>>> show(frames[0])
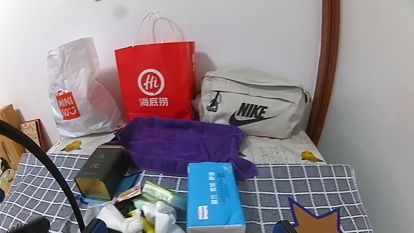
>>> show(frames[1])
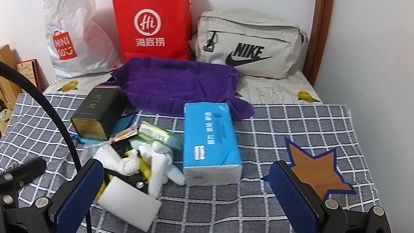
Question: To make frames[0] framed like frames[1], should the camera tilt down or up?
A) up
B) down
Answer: B

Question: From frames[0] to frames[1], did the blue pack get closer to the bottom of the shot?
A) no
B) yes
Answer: A

